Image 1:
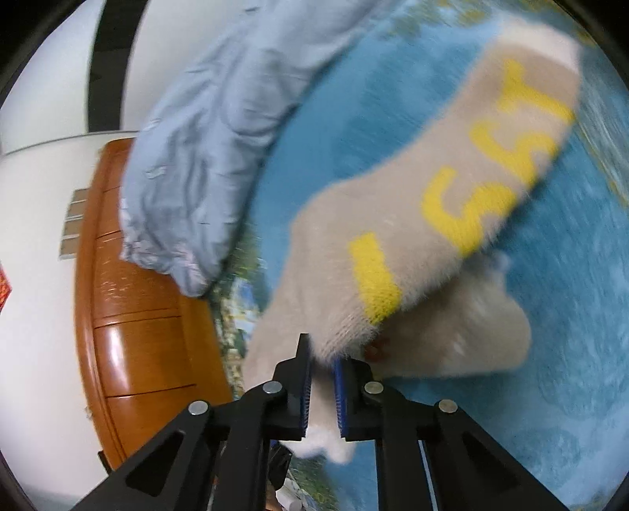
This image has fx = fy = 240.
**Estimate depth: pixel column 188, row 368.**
743 millimeters.

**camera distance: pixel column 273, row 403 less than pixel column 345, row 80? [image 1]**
Yes.

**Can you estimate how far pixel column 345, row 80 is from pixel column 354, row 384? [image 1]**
326 millimeters.

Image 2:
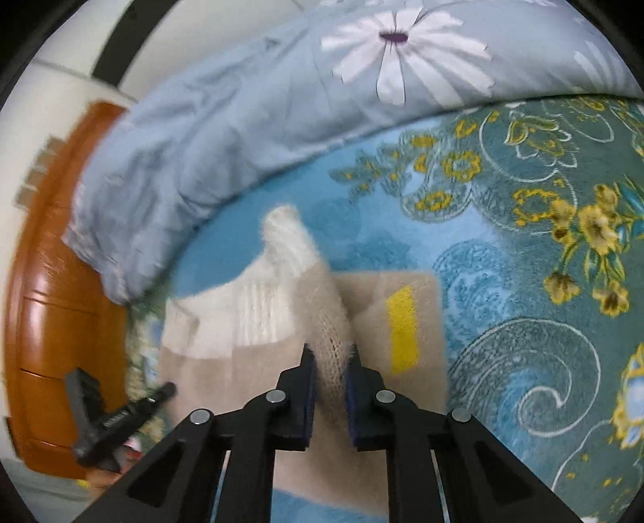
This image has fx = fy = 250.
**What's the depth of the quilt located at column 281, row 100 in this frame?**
260 millimeters.

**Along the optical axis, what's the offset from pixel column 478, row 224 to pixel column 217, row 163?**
163 millimeters.

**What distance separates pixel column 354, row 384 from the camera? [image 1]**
80 millimeters.

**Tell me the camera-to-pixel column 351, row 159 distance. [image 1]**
248 millimeters.

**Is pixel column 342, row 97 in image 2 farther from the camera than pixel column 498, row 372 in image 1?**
Yes.

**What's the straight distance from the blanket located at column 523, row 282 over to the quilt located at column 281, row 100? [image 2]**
336 millimeters.

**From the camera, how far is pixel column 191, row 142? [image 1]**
459 millimeters.

